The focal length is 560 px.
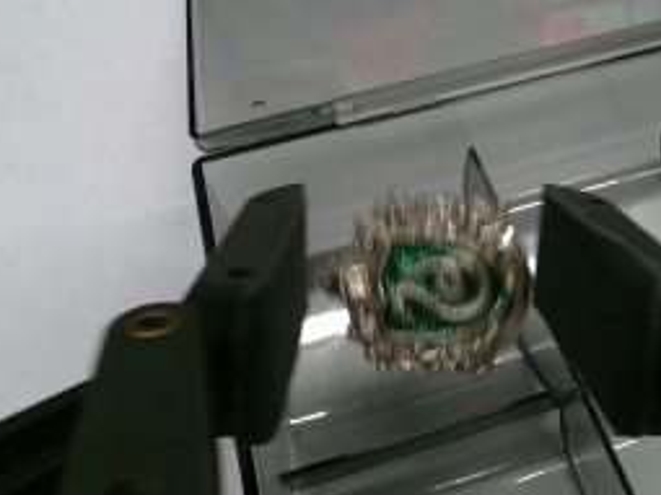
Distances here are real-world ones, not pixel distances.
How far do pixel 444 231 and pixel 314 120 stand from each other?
43mm

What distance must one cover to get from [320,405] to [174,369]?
0.073 meters

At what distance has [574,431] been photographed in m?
0.121

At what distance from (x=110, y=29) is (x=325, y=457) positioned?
0.162 m

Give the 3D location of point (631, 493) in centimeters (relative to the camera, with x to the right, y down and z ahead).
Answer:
(6.1, 5.0, 11.1)

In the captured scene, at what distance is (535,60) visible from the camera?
11.9cm

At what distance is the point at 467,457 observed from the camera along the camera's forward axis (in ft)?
0.405

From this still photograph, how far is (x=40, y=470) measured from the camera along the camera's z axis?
0.068 meters

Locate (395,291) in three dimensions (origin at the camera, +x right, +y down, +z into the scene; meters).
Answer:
(0.011, 0.007, 0.092)

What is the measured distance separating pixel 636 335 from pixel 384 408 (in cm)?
7.1

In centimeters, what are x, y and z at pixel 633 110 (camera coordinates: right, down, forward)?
(8.8, -4.0, 15.4)

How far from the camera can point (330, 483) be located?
0.125 meters

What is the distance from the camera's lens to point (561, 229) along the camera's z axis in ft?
0.293

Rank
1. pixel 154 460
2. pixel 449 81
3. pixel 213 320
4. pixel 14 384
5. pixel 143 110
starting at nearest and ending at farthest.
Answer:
pixel 154 460 → pixel 213 320 → pixel 449 81 → pixel 14 384 → pixel 143 110

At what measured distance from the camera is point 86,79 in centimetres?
19.1

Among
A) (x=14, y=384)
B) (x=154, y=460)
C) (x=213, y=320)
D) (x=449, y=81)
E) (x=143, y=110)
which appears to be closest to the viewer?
(x=154, y=460)

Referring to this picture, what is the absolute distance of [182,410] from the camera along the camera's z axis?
60 mm

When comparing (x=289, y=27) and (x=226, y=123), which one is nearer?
(x=226, y=123)

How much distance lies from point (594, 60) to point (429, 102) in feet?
0.128

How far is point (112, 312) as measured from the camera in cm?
15.2

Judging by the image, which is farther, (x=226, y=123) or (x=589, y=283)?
(x=226, y=123)

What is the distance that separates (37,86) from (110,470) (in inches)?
6.83

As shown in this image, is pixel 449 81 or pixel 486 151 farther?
pixel 486 151
